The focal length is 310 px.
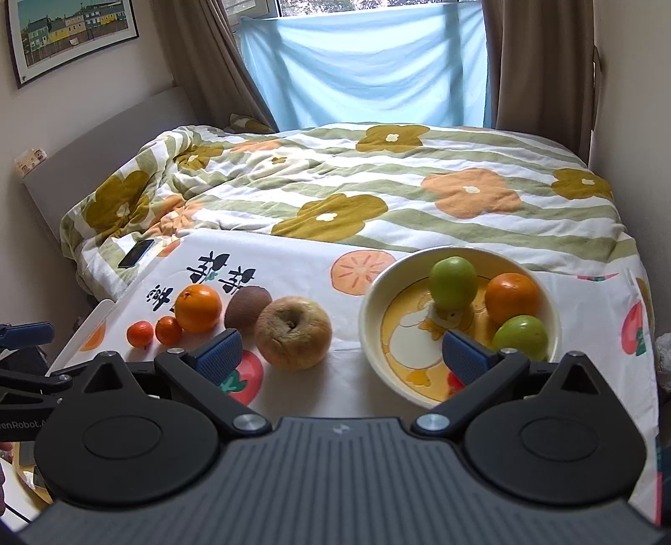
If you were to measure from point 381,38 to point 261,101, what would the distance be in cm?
75.5

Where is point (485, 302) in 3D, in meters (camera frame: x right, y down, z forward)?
(0.143, 0.044, 0.282)

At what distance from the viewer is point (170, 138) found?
1.058 metres

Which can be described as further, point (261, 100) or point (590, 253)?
point (261, 100)

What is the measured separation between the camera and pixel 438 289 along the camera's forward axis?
297 mm

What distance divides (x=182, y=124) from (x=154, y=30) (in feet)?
2.151

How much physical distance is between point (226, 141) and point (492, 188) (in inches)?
46.18

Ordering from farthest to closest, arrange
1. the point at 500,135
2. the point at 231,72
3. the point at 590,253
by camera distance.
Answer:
1. the point at 231,72
2. the point at 500,135
3. the point at 590,253

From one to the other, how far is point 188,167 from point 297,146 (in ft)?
1.541

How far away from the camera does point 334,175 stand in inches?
40.31

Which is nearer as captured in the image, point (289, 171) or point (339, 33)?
point (289, 171)

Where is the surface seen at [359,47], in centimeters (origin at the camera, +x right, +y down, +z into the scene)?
(9.8, -103.7, 129.1)

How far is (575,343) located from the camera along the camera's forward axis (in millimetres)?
247

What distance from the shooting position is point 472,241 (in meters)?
0.661

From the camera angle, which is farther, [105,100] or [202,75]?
[202,75]

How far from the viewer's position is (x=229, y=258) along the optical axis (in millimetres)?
449

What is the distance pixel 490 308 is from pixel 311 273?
22.0 centimetres

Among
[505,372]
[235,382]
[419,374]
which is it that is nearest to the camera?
[505,372]

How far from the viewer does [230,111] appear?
1.673 metres

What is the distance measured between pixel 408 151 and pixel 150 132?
1250 millimetres

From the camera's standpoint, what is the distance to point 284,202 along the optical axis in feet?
3.058

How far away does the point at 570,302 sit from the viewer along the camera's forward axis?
28.7 centimetres

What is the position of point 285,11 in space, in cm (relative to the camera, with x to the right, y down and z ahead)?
(-28.4, -130.1, 125.2)
